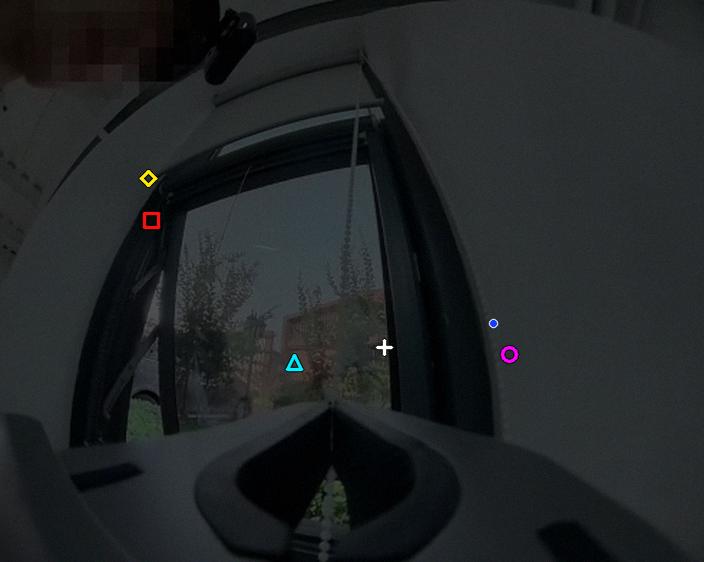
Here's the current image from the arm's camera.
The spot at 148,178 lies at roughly 0.492m from the camera.
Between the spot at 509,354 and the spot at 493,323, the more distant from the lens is the spot at 493,323.
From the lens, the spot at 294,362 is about 0.447m away.
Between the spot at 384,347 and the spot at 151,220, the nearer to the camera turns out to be the spot at 384,347.
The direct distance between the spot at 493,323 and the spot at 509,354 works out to 0.034m.
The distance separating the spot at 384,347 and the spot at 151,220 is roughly 0.739m.
